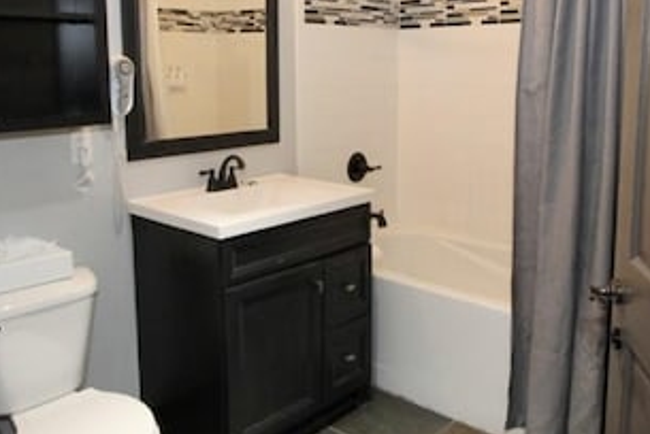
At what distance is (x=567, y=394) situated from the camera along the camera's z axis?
2.27 m

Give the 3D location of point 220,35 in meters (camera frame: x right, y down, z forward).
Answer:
(-0.44, -0.77, 2.58)

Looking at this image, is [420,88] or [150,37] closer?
[150,37]

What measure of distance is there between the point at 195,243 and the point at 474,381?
4.06 feet

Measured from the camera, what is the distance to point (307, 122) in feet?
9.78

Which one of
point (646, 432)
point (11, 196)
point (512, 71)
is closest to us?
point (646, 432)

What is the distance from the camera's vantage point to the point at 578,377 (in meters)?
2.20

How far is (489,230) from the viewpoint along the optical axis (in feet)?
10.6

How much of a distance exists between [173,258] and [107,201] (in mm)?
329

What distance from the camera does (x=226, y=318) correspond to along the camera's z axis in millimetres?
2172

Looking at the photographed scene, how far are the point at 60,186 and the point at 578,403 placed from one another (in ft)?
6.22

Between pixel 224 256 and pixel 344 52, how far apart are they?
142 centimetres

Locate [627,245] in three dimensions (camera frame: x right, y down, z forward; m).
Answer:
(0.63, 0.05, 1.34)

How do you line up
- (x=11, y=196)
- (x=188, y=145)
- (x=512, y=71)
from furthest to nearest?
(x=512, y=71)
(x=188, y=145)
(x=11, y=196)

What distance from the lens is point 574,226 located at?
2.12m

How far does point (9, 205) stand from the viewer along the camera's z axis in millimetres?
2078

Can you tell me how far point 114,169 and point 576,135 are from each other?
1.62 meters

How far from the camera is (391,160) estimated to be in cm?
349

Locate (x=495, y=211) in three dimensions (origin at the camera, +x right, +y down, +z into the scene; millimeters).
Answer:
(855, -42, 3198)

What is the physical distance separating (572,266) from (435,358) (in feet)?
2.56

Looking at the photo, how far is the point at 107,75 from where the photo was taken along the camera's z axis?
2.16 m

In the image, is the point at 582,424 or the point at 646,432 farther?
the point at 582,424

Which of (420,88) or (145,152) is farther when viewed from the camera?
(420,88)
